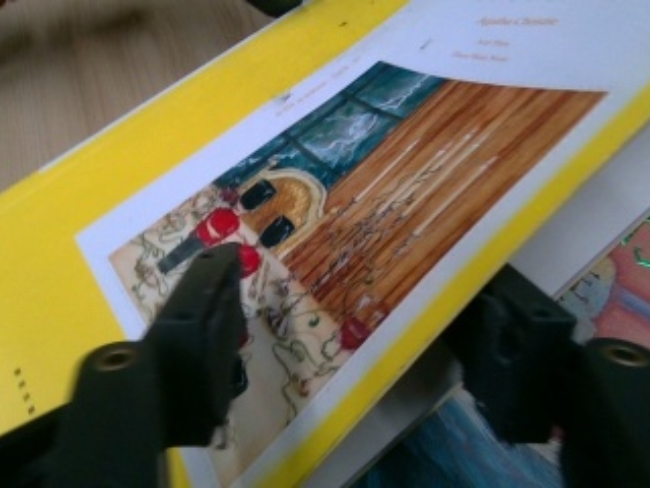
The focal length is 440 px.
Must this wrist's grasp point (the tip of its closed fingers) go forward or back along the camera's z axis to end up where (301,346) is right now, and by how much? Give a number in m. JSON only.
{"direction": "back", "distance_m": 0.024}

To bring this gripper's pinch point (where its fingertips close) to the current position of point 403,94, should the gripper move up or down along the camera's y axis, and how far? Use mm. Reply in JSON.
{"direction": "up", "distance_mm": 51}

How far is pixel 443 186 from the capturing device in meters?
0.097

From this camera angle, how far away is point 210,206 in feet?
0.427

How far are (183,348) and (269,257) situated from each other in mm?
40

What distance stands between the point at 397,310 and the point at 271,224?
0.146ft

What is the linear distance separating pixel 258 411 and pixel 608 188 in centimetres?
11.2

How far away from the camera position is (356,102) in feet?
0.460

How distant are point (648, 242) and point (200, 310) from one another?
0.117 metres

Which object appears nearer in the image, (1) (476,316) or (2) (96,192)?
(1) (476,316)

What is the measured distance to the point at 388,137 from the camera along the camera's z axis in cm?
12.0

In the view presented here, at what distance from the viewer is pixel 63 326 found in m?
0.118

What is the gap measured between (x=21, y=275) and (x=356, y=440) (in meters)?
0.118

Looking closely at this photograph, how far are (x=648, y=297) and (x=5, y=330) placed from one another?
174 millimetres

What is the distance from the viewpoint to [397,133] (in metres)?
0.120

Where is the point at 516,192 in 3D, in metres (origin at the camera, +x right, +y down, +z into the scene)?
(0.038, -0.010, 0.089)

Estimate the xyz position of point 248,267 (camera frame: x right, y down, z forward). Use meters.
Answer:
(-0.018, 0.006, 0.105)

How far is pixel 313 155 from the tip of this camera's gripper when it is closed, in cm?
3.6

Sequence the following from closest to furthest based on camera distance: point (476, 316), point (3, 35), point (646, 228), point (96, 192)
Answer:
point (476, 316) < point (646, 228) < point (96, 192) < point (3, 35)

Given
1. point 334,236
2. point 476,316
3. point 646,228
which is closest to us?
point 476,316

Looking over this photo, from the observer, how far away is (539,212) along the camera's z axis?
0.084m

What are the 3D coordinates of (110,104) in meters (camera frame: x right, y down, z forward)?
(-0.122, -0.079, 0.245)

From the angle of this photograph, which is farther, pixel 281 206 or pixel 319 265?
pixel 281 206

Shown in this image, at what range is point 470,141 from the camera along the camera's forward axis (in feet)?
0.336

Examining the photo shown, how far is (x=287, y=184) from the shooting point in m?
0.124

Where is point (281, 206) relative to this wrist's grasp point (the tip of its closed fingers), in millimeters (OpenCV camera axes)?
(-16, -17, 5)
